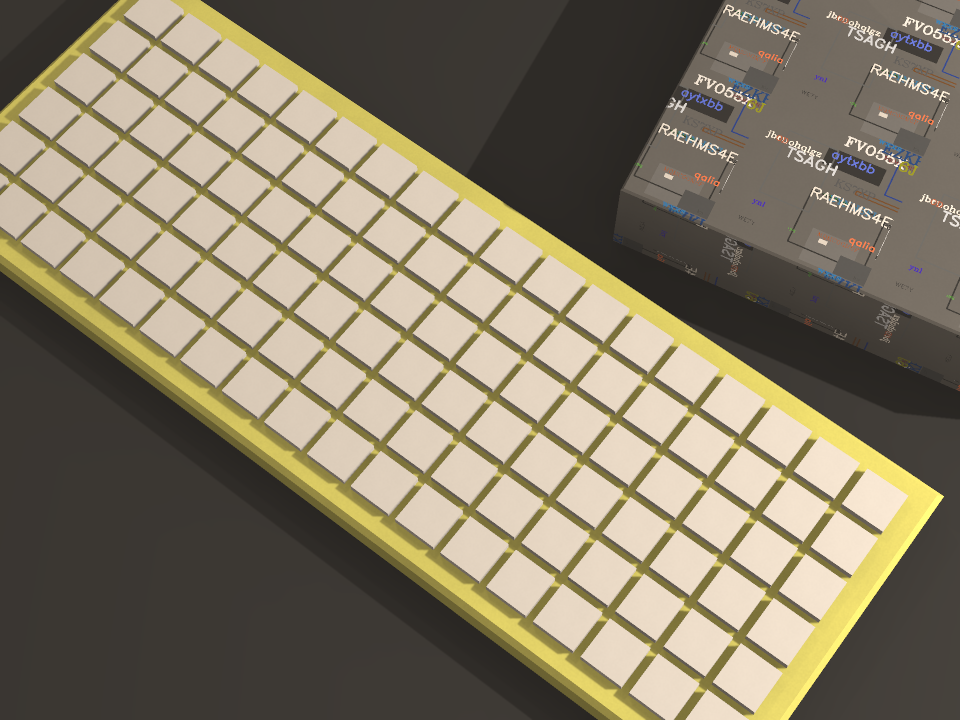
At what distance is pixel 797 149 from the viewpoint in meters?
0.61

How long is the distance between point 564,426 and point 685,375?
0.151 feet

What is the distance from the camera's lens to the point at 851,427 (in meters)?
0.60

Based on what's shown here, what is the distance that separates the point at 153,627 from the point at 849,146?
29.2 cm

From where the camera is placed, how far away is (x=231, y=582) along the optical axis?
0.58 metres

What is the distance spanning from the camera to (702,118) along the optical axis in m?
0.61

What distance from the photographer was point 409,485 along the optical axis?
573 millimetres

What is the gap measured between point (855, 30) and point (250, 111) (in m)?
0.22

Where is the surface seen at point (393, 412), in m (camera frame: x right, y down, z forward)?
(-0.029, 0.018, 0.584)

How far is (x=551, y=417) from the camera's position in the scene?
0.58 metres

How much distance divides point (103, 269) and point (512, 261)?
14.5cm

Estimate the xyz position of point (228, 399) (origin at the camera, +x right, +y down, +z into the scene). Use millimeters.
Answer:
(-86, 14, 589)

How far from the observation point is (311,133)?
63.2 cm

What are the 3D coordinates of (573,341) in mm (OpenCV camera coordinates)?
(32, -6, 596)

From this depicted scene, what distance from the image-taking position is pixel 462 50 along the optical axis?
668 millimetres

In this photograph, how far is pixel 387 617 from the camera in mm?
571

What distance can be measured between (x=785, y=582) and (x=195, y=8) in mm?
310

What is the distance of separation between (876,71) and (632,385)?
5.83 inches
